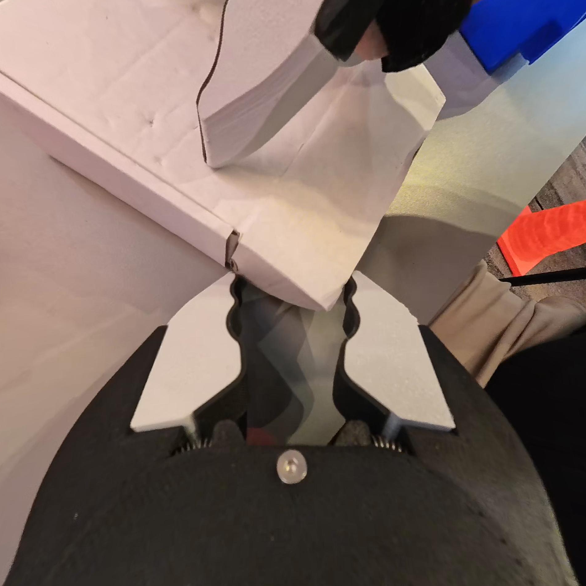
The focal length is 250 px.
Guess how far the point at 492,30 is from the lens. Measure in millimeters. Say it as you would aloud. Answer: Two hundred seventeen millimetres
Which is nearer in depth, the point at 450,346 or the point at 308,236? Answer: The point at 308,236
Could you tell me how far apart the point at 450,346 and the point at 55,298 really are (millimeters)? Say it as you would aloud. Answer: Two hundred sixty-two millimetres
Find the distance between the point at 577,96 and the camera. Measure in millimeters. Say it as you would aloud. Answer: Two hundred eighty-two millimetres
